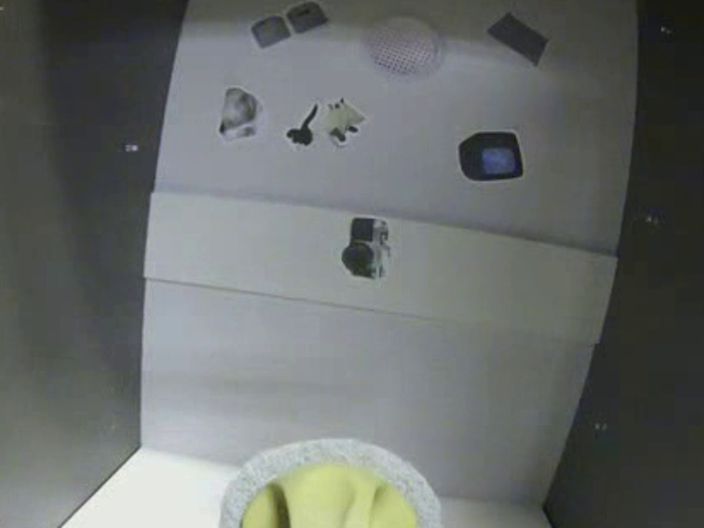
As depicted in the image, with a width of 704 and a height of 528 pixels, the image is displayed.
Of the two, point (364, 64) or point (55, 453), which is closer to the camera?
point (55, 453)

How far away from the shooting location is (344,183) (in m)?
0.39

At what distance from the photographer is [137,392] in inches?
15.99

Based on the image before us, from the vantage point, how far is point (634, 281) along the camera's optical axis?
34.4 cm

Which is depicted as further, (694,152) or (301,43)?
(301,43)

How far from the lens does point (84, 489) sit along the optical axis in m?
0.32

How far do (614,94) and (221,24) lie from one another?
0.30 meters

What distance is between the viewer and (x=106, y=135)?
0.32m

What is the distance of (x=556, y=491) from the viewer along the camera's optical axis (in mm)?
382

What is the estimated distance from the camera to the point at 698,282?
26.2 cm

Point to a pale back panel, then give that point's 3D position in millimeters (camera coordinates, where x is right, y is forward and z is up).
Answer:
(405, 363), at (39, 397, -81)

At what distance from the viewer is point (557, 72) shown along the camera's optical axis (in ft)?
1.23

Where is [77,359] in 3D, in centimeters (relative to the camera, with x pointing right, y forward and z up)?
(-16.9, 31.1, -6.2)

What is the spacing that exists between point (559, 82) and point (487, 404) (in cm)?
28.0

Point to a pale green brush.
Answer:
[330, 525]

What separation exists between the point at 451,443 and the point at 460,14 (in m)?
0.37

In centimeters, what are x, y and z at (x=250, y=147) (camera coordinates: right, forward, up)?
(-7.2, 39.4, 9.8)

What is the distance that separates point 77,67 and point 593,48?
1.152 feet

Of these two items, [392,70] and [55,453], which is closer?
[55,453]
